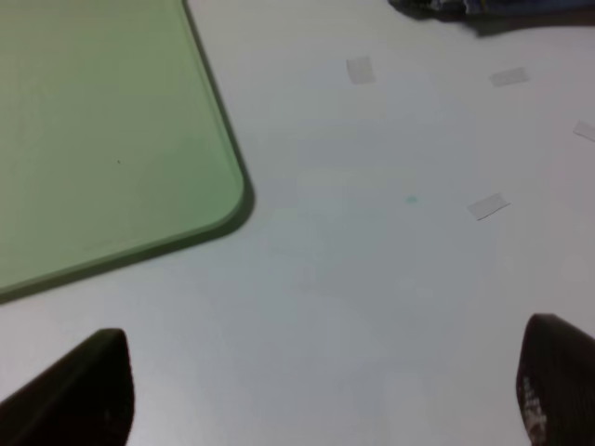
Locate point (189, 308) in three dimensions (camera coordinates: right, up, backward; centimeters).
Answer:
(-7.0, -5.7, -37.4)

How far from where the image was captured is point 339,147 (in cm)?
43.8

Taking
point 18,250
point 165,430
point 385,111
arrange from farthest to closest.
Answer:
point 385,111, point 18,250, point 165,430

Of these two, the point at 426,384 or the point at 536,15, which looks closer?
the point at 426,384

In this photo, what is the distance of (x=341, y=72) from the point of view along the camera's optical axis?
1.569 ft

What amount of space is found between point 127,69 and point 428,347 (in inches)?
12.95

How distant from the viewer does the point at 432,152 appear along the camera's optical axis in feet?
1.416

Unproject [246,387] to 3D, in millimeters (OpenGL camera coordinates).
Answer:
(-29, -102, -346)

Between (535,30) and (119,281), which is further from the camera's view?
(535,30)

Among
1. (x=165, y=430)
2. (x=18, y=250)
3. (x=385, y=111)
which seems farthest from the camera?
(x=385, y=111)

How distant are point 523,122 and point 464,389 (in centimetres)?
21.9

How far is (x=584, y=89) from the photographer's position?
458 mm

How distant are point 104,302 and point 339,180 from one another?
18.6 centimetres

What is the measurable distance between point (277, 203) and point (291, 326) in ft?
0.311

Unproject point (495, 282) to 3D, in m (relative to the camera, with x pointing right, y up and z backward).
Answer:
(0.132, -0.041, -0.376)

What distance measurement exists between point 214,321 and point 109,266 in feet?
0.280

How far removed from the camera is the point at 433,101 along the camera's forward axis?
457 millimetres

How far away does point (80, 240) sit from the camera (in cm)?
39.5

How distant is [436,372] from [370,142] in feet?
0.593

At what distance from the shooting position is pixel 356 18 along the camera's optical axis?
1.676 ft

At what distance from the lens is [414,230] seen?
0.398 meters

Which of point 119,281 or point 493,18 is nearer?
point 119,281

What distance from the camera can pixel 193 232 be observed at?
1.293 ft
